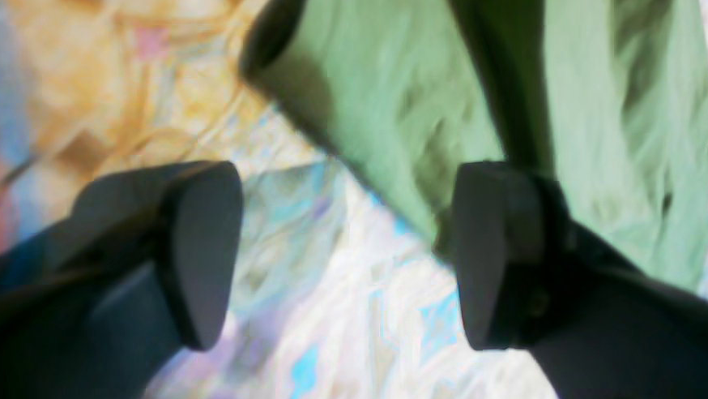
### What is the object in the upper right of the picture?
A folded green cloth

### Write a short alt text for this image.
Dark gripper fingers near a green cloth on a multicoloured patterned surface.

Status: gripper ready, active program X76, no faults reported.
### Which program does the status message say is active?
X76

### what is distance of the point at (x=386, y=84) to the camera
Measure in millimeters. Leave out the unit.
148

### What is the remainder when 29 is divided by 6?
The remainder is 5, because 6 times 4 is 24 and 29 minus 24 is 5.

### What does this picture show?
A blurry close-up shows two dark gripper fingers over a colourful patterned surface, with a folded green cloth lying towards the top right.

